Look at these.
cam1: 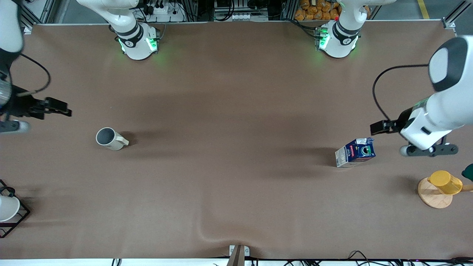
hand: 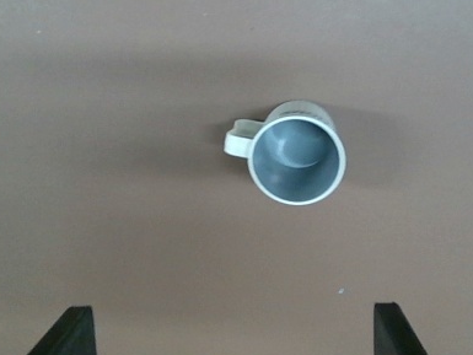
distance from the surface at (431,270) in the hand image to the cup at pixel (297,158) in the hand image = 21 cm
